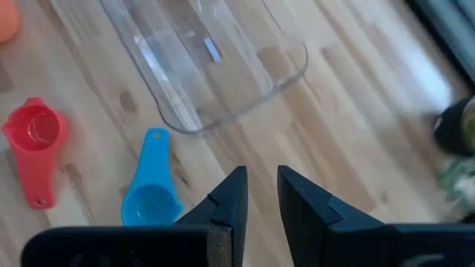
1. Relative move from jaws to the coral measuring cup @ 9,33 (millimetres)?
324 mm left / 70 mm up / 252 mm forward
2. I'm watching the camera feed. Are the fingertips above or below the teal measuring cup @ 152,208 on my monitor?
Above
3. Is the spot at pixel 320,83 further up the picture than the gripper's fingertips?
Yes
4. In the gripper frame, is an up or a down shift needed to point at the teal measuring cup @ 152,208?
Down
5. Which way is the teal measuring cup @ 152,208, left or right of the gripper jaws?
Left
